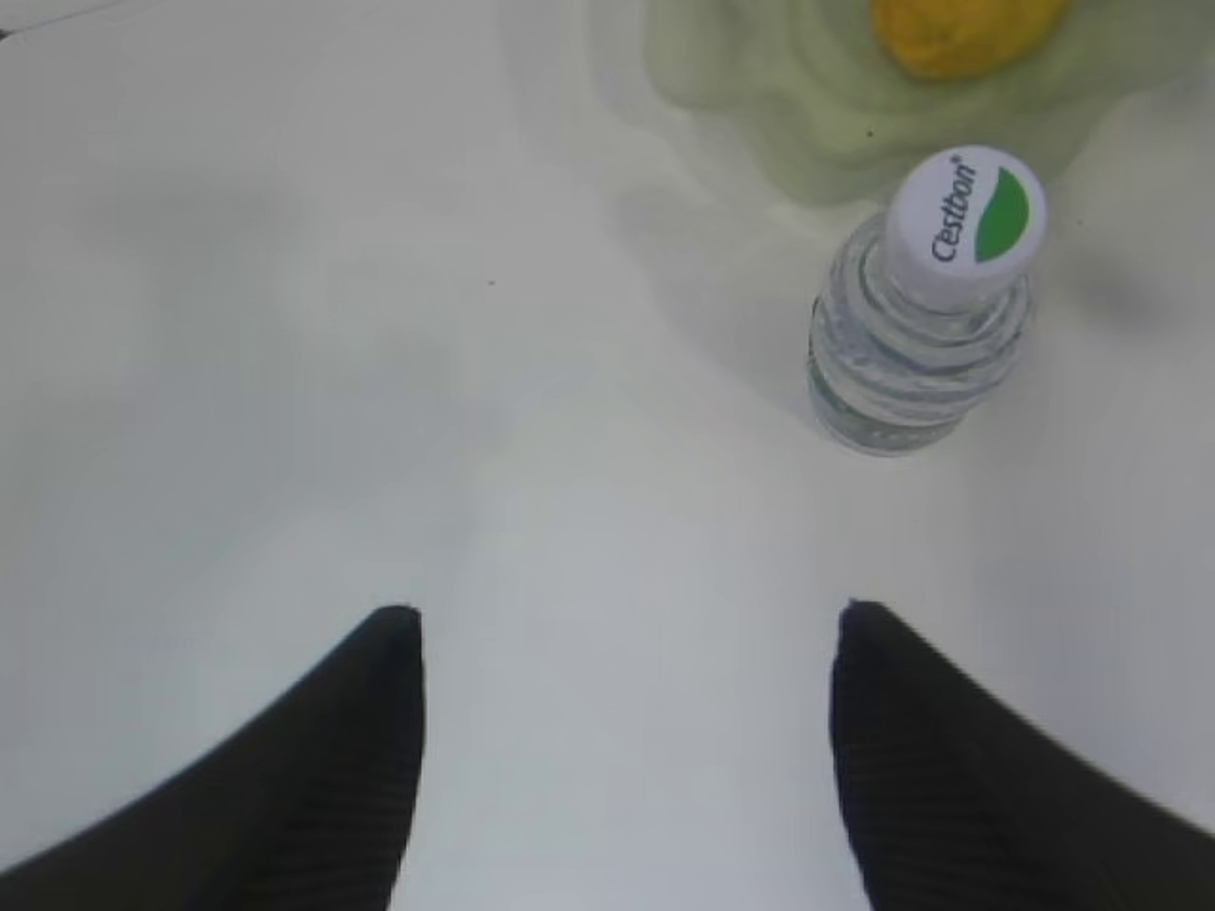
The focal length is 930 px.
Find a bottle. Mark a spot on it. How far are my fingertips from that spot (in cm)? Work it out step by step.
Where the fingertips would meet: at (625, 670), depth: about 12.0 cm
Bottle: at (923, 314), depth: about 22.1 cm
Forward = object depth - fingertip depth = 22.1 - 12.0 = 10.1 cm
Right of the fingertips: about 7.2 cm
Down from the fingertips: about -5.8 cm
Total distance = sqrt(forward^2 + right^2 + down^2) = sqrt(10.1^2 + 7.2^2 + (-5.8)^2) = 13.7 cm
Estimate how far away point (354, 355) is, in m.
0.42
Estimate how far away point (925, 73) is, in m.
0.37
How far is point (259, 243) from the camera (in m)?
0.44
